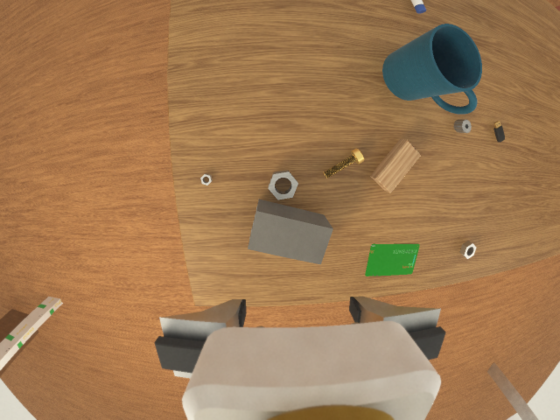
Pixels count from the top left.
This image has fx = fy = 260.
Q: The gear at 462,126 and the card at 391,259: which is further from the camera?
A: card
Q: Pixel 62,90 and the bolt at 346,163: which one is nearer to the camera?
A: bolt at 346,163
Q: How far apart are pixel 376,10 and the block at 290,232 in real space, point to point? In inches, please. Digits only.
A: 12.7
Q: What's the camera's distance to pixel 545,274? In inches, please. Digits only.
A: 48.5
